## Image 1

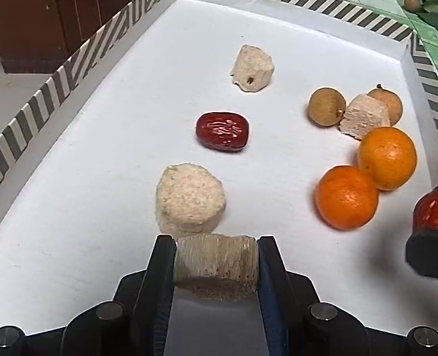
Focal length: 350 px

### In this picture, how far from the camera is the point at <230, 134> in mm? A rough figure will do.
about 174 millimeters

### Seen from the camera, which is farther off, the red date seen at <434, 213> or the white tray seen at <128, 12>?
the white tray

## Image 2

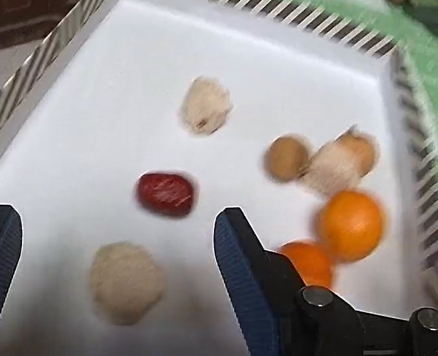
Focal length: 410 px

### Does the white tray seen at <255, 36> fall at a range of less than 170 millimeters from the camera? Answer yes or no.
no

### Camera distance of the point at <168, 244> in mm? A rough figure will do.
about 183 millimeters

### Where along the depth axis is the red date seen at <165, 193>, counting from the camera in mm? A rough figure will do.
about 181 millimeters

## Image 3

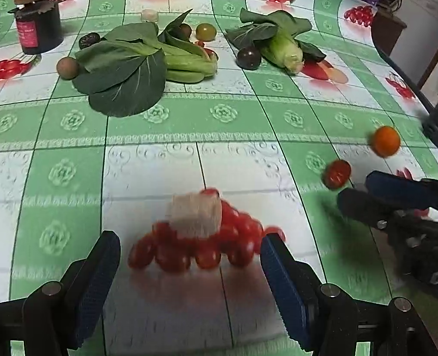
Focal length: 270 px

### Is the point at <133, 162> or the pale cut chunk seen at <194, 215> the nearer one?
the pale cut chunk seen at <194, 215>

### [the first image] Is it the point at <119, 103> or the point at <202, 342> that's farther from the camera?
the point at <119, 103>

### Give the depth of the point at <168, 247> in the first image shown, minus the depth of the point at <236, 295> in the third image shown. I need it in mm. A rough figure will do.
-33 millimeters

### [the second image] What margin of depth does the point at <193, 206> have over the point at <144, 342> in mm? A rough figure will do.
about 32 millimeters

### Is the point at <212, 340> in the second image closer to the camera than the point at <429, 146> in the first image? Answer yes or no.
yes

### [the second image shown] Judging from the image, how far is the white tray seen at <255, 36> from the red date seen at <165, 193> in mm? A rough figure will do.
about 167 millimeters

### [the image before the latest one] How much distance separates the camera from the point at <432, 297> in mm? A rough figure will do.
about 174 millimeters

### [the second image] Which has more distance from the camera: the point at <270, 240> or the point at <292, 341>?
the point at <270, 240>

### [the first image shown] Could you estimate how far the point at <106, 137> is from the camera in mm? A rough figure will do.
about 178 millimeters

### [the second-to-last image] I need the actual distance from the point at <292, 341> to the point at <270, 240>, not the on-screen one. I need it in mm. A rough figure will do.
about 121 millimeters

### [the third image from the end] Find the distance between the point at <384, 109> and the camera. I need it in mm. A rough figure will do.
about 192 millimeters

